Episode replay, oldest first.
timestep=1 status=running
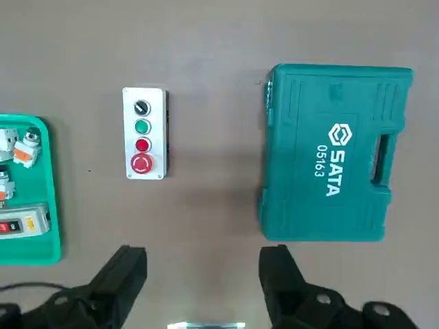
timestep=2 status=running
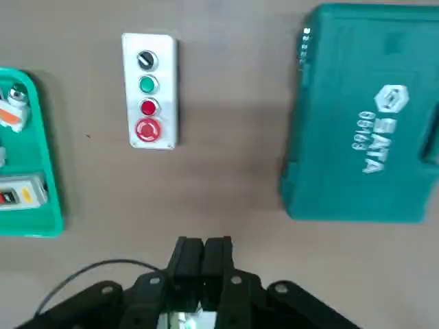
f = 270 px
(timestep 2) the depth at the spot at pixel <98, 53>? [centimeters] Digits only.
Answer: 44.1
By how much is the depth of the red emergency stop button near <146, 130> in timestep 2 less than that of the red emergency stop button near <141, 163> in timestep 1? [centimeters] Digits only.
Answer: 8.0
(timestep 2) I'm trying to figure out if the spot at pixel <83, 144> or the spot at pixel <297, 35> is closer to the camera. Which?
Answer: spot at pixel <297, 35>
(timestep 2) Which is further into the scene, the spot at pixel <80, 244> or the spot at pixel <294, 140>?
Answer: spot at pixel <80, 244>
